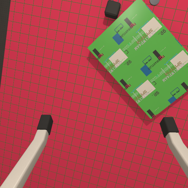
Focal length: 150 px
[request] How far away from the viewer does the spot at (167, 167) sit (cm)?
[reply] 39.7 cm.
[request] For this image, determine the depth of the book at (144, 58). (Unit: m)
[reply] 0.342 m.
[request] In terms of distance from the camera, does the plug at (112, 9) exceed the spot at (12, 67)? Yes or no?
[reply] No.
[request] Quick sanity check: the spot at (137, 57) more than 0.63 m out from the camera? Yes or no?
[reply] No.
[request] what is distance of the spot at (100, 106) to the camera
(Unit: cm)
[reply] 39.7 cm.
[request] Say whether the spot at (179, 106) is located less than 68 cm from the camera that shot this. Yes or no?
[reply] Yes.
